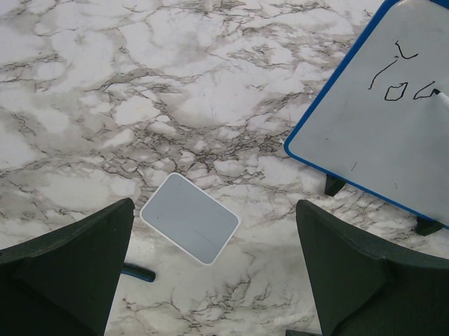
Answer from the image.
> If the robot grabbed at the view's centre and missed the white marker at 437,91, which way should the next attempt move, right or left?
(A) right (B) left
A
> Should someone behind the camera, looking the same way, grab the white marker at 437,91 with their left or right hand to avoid reaching across their body?
(A) right (B) left
A
> Moving the whiteboard at 373,129 away from the photo's centre by pushing: which side is the pusher on, left or right?
(A) left (B) right
A
